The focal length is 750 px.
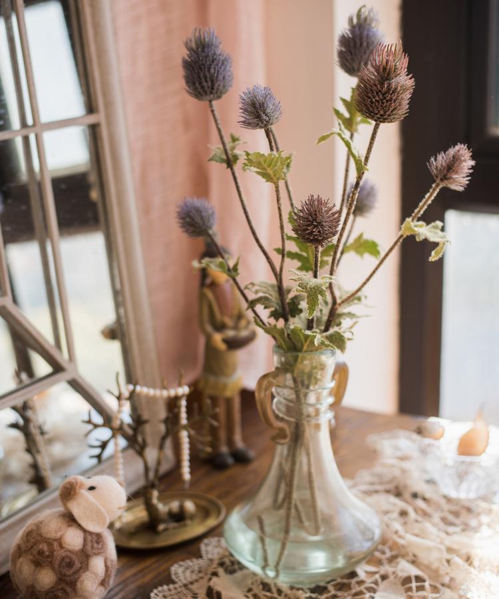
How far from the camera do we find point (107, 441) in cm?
92

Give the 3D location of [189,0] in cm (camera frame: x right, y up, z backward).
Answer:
(-10, 49, -124)

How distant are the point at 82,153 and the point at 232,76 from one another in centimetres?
30

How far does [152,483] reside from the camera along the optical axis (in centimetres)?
98

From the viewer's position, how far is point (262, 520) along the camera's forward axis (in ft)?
2.93

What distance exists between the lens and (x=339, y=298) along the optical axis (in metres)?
0.84

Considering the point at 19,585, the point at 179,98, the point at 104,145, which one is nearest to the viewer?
the point at 19,585

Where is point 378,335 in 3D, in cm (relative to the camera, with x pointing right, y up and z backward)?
(25, -7, -148)

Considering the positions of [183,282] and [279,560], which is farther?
[183,282]

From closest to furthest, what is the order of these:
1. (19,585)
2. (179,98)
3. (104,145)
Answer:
(19,585) → (104,145) → (179,98)

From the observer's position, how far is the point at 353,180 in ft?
3.78

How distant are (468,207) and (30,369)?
843 mm

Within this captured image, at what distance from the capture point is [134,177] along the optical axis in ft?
4.00

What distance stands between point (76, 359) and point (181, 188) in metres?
0.41

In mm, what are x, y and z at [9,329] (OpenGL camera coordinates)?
(-301, -37, -944)

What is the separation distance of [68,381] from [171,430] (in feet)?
0.51

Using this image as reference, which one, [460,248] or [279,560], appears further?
[460,248]

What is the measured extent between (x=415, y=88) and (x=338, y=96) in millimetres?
275

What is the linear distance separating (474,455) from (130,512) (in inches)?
18.6

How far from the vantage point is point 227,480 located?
3.60ft

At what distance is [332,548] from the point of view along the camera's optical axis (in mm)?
860

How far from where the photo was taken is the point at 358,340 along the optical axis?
1.40 meters

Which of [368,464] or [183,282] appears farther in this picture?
[183,282]
